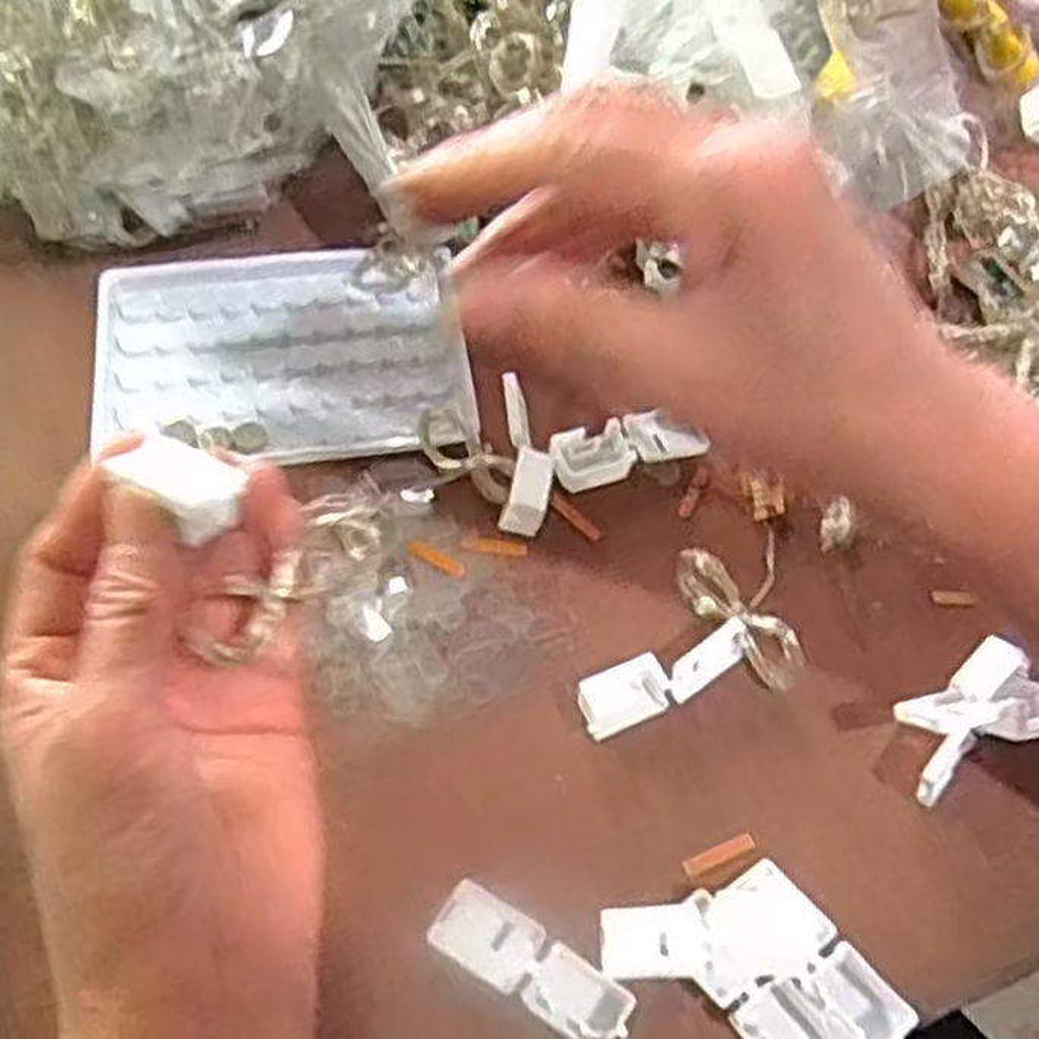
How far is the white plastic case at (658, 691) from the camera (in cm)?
33.3
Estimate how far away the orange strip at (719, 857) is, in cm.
31.4
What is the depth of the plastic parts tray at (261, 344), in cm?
39.3
